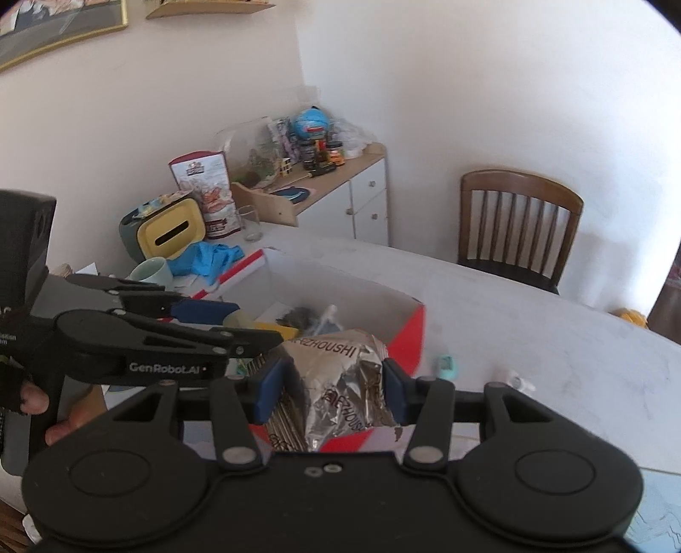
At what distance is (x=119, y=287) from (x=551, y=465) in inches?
9.79

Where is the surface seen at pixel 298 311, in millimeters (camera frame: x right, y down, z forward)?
(-56, 32, 496)

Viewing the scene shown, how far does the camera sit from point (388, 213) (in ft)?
4.399

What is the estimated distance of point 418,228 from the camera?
130.4 centimetres

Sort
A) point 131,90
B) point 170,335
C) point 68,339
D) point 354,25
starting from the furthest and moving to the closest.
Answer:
point 354,25, point 131,90, point 170,335, point 68,339

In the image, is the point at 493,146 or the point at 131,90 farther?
the point at 493,146

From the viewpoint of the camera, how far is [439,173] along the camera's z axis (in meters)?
1.111

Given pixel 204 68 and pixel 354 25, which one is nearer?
pixel 204 68

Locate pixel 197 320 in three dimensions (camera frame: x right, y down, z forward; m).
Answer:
(-0.105, 0.023, 0.228)

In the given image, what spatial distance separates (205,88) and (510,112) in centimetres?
99.4

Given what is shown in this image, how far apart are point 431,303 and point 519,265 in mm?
788

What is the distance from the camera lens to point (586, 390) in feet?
1.059

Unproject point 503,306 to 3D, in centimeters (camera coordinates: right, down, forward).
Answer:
(28.1, 2.6, 47.5)

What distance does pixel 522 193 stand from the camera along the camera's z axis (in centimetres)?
90.2

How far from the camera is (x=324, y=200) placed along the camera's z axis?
0.892 metres

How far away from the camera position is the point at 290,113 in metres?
1.141

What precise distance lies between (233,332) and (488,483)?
6.34 inches

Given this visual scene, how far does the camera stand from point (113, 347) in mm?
108

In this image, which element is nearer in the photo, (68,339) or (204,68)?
(68,339)

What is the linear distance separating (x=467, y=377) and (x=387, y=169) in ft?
3.391

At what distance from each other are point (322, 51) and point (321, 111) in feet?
0.890

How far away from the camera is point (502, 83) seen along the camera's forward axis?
77.5 cm

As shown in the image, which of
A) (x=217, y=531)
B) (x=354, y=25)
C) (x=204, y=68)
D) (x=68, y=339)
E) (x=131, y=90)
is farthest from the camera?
(x=354, y=25)
